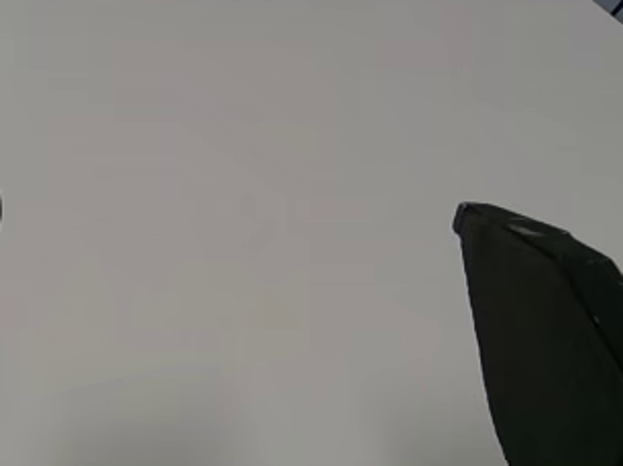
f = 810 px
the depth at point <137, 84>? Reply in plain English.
I'd estimate 29.0 cm.
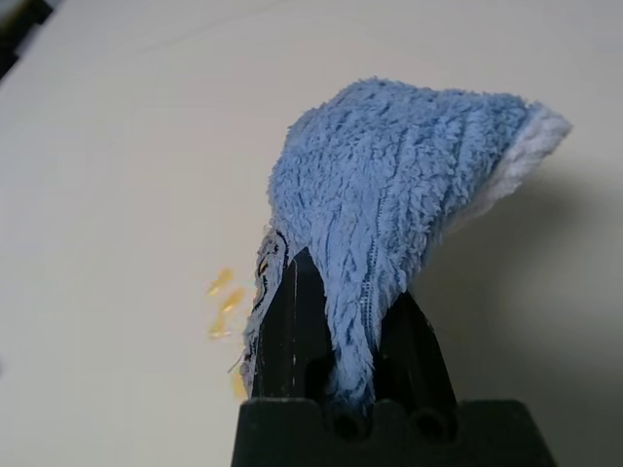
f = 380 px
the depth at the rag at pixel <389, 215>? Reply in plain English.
I'd estimate 8.7 cm.
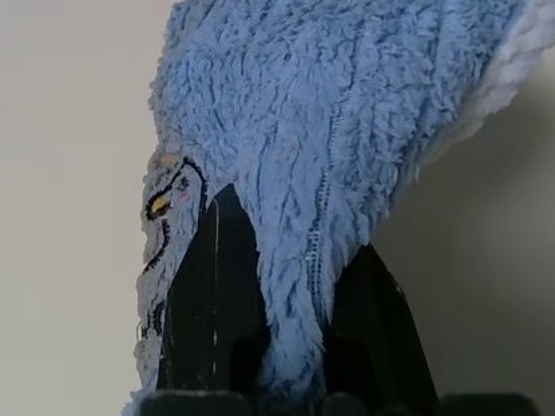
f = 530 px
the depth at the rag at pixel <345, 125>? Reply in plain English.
I'd estimate 9.2 cm.
